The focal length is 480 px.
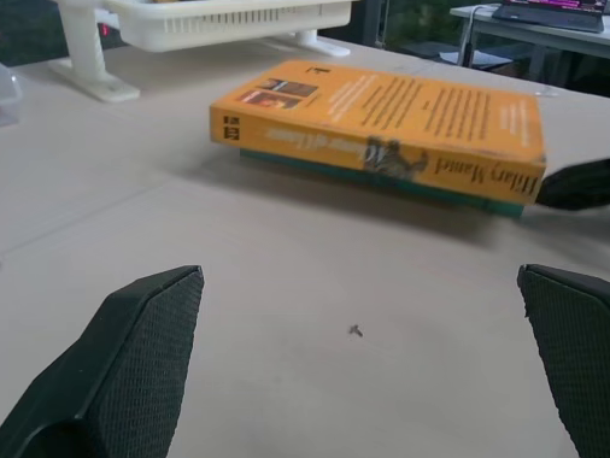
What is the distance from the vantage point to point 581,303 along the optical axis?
0.078 m

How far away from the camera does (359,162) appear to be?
332 millimetres

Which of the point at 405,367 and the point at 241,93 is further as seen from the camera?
the point at 241,93

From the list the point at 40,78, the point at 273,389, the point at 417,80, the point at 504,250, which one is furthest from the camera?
the point at 40,78

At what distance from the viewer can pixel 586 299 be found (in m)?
0.077

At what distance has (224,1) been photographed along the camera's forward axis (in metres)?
0.521

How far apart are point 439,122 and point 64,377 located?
1.063 ft

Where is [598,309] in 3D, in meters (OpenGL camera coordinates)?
(0.047, -0.013, -0.073)

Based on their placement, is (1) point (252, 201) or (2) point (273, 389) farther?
(1) point (252, 201)

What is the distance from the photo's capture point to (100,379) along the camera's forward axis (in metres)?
0.061

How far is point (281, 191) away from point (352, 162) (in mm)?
66

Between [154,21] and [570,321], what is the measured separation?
496 millimetres

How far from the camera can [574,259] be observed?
1.010ft

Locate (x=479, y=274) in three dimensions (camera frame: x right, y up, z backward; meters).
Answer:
(0.108, -0.028, -0.292)

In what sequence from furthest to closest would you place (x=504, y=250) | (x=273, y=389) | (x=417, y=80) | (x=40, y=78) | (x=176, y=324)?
(x=40, y=78) > (x=417, y=80) > (x=504, y=250) > (x=273, y=389) > (x=176, y=324)

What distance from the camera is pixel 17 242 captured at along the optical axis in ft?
0.981

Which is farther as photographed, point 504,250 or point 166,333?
point 504,250

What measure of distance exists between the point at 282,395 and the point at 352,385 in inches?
1.26

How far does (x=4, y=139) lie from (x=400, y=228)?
36.1 centimetres

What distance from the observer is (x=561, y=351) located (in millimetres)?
85

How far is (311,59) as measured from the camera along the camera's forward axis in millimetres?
717

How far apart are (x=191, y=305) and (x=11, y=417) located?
1.66 inches

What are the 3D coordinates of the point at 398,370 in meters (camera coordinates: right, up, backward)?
(0.044, -0.067, -0.221)
